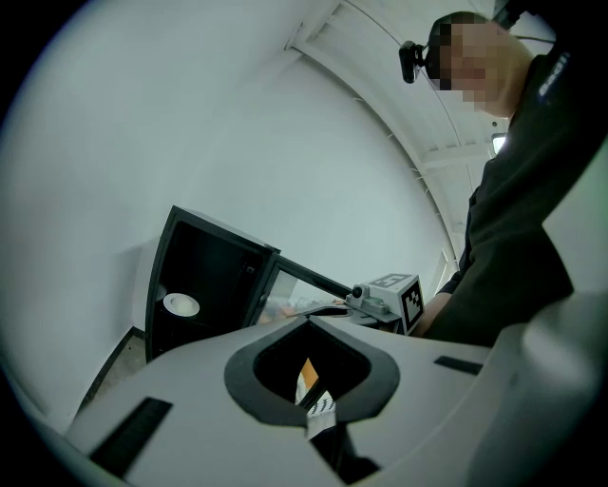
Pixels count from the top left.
Taking the point at x=244, y=141 as the reference, the point at x=405, y=215 is farther away by 75.6 cm.
In this photo, of the point at x=241, y=320 and the point at x=227, y=144, the one closer to the camera is the point at x=241, y=320.
The range from the camera to the point at x=291, y=156 is 93.9 cm.
